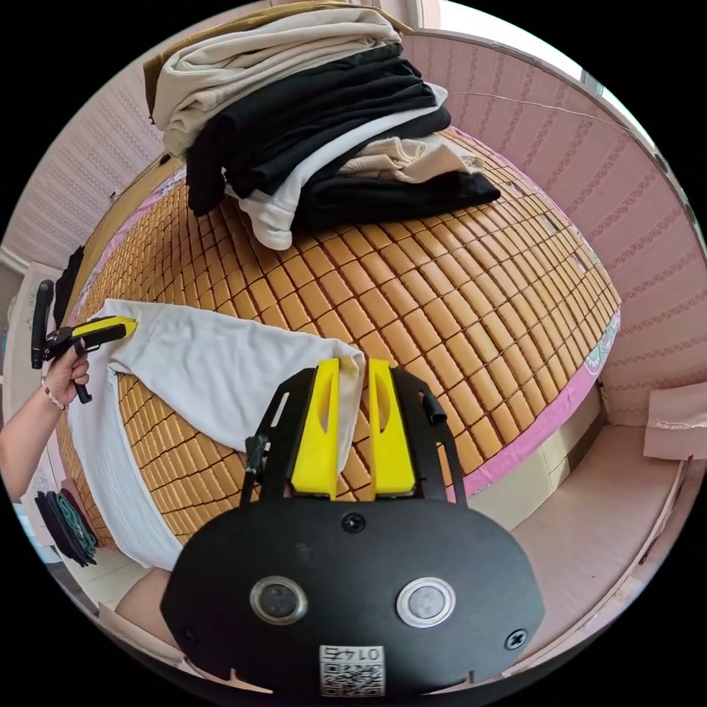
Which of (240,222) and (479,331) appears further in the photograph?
(240,222)

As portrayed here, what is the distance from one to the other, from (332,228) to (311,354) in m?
0.17

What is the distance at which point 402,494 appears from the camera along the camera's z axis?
58mm

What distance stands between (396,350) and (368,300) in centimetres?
6.1

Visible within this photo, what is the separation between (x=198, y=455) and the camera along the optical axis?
0.671 ft

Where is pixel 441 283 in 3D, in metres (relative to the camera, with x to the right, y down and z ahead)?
(0.097, -0.087, 0.213)

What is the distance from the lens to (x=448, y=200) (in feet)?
0.66

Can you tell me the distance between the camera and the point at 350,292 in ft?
0.72

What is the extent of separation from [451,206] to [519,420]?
0.914 ft

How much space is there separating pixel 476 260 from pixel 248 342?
291 millimetres

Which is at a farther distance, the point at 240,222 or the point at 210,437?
the point at 240,222

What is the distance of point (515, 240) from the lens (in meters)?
0.21

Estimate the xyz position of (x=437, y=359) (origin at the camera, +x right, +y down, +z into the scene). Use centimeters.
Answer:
(8.3, -0.1, 20.0)

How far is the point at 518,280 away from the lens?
0.21 metres

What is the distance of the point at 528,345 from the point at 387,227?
0.23 metres

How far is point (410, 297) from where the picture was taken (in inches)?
8.37

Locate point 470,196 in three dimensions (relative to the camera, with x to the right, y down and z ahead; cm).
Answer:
(15.2, -21.7, 19.6)

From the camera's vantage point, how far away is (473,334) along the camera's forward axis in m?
0.20

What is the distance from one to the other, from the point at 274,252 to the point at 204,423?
0.760 ft

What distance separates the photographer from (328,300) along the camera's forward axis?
0.22m
